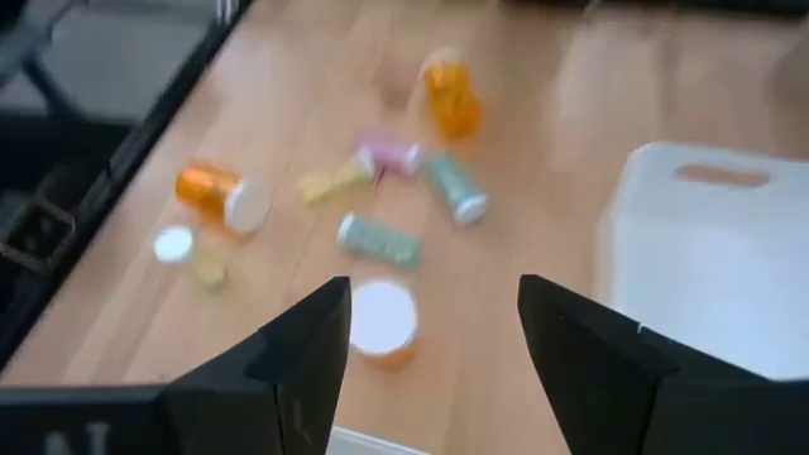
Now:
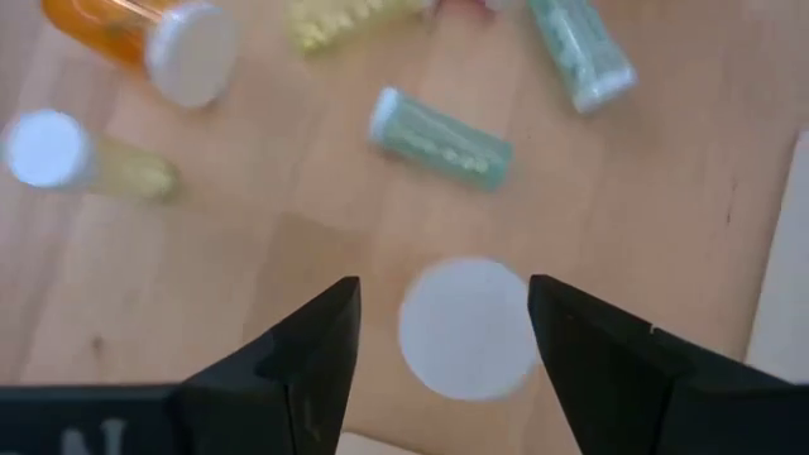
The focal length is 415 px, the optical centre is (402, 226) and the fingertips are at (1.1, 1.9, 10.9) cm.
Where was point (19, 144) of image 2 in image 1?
[160, 240]
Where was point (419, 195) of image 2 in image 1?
[369, 278]
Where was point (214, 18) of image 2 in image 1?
[258, 189]
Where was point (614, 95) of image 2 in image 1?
[479, 212]
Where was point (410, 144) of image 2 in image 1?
[362, 247]
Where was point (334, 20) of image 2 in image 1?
[322, 187]
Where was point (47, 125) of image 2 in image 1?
[176, 232]
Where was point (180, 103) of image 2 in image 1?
[237, 230]
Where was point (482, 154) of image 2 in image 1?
[405, 251]
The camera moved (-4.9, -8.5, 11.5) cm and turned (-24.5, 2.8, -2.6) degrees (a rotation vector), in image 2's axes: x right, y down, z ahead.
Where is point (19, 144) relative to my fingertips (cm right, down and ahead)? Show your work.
Match in image 1: (160, 240)
Lens distortion: small
Corrected for the turn = (160, 240) rotated by (24.5, -2.8, 2.6) degrees = (112, 37)
Shift in y = 37 - 144 = -107 px
Pixels from centre = 37 - 226 = -189 px
Depth = (focal length * move down - pixels from centre * move ahead) / shift = (415 * (-8.5) - (-189) * 11.5) / (-107) = (-3527.5 - (-2173.5)) / (-107) = -1354 / (-107) = 12.7 cm
Right of the camera: about -11.9 cm
Down from the camera: about -2.5 cm
Offset = (right, down, depth) - fingertips = (-11.9, -2.5, 12.7) - (1.1, 1.9, 10.9) = (-13.0, -4.4, 1.8) cm
Would closing now pinch that exact spot? no
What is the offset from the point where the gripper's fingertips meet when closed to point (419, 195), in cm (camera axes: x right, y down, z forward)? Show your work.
Match in image 1: (369, 278)
Lens distortion: small
Corrected for the turn = (369, 278) rotated by (24.5, -2.8, 2.6) degrees = (348, 94)
Shift in y = 94 - 195 = -101 px
Pixels from centre = 94 - 226 = -132 px
Depth = (focal length * move down - pixels from centre * move ahead) / shift = (415 * (-8.5) - (-132) * 11.5) / (-101) = (-3527.5 - (-1518)) / (-101) = -2009.5 / (-101) = 19.9 cm
Right of the camera = (x - centre x) * depth / focal length = (419 - 402) * 19.9 / 415 = 0.8 cm
Down from the camera = (y - centre y) * depth / focal length = (195 - 226) * 19.9 / 415 = -1.5 cm
Offset = (right, down, depth) - fingertips = (0.8, -1.5, 19.9) - (1.1, 1.9, 10.9) = (-0.3, -3.4, 9.0) cm
Would closing now pinch that exact spot? no
